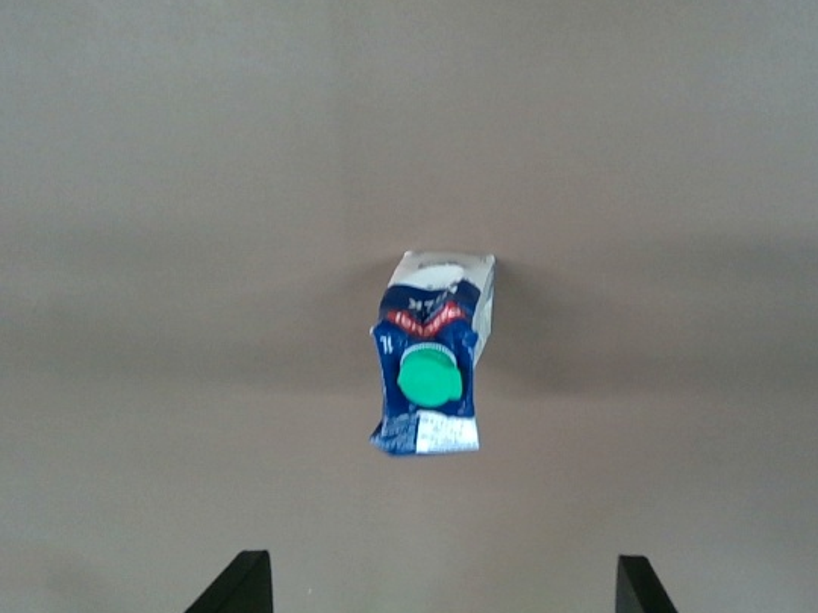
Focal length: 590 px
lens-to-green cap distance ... 32 cm
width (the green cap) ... 3 cm
